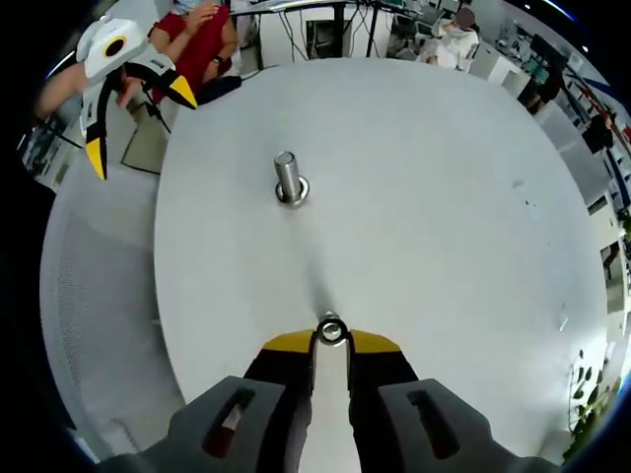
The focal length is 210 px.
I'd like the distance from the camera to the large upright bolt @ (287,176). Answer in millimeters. 179 millimeters, roughly.
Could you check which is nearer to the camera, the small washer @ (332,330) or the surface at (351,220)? The small washer @ (332,330), I think.
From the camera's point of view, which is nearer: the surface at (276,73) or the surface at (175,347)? Closer: the surface at (175,347)
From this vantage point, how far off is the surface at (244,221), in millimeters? The depth is 222 millimeters.
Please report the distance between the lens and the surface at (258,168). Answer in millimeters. I'd estimate 246 millimeters.
